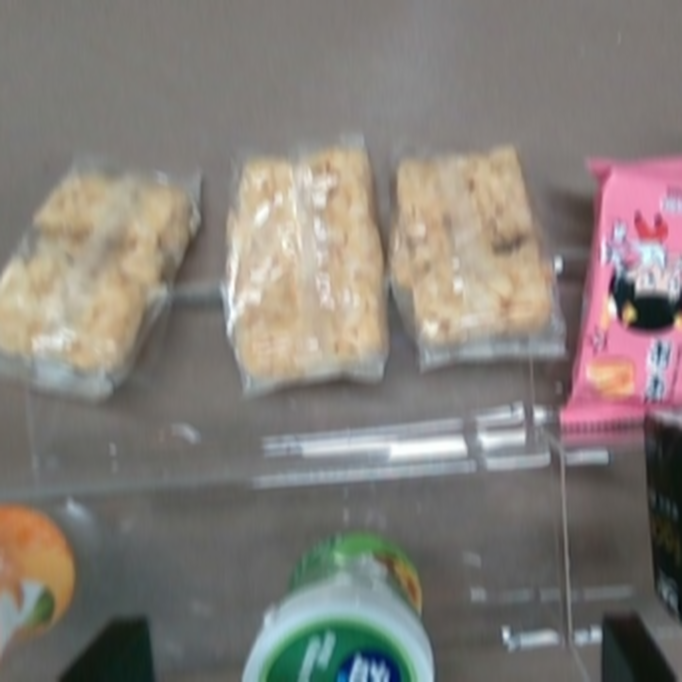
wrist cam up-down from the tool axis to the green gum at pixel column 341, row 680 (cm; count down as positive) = +4.4
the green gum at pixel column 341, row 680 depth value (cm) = 21.5
